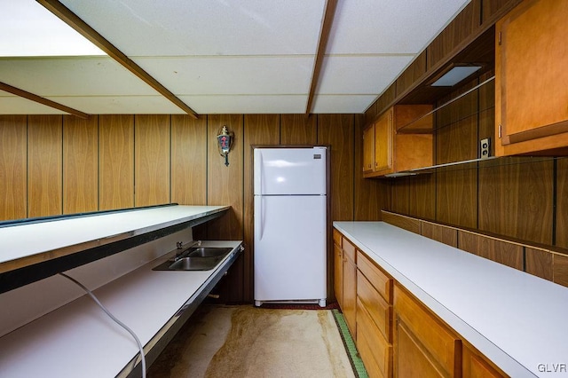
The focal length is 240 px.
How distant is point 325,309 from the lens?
2.76 m

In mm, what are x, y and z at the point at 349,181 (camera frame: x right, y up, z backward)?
(800, 92, -2979)

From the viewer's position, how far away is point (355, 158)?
2.98 meters

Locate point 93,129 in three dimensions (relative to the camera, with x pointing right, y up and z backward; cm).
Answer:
(-237, 73, -302)

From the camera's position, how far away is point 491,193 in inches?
56.2

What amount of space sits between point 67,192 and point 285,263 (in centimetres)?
282

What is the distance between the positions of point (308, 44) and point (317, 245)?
2052 mm

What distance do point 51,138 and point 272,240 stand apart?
302cm

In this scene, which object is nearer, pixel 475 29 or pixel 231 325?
pixel 475 29

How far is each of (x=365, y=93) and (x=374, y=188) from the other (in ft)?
3.80

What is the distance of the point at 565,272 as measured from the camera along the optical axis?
3.24 ft

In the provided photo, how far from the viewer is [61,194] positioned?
301cm

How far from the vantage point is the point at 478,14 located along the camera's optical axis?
1134 millimetres

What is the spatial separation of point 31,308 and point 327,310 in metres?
2.46

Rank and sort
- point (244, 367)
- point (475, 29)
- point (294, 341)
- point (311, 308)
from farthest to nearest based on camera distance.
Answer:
point (311, 308)
point (294, 341)
point (244, 367)
point (475, 29)

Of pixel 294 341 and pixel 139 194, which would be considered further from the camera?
pixel 139 194

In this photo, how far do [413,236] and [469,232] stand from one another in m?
0.55

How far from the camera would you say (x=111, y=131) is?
302 centimetres

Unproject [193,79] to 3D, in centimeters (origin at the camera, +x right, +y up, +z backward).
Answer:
(-75, 91, -202)

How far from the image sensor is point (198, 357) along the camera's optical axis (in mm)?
1988

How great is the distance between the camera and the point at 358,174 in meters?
2.98

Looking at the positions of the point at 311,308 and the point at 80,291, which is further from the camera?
the point at 311,308

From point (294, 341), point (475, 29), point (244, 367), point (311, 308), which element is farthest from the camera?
point (311, 308)
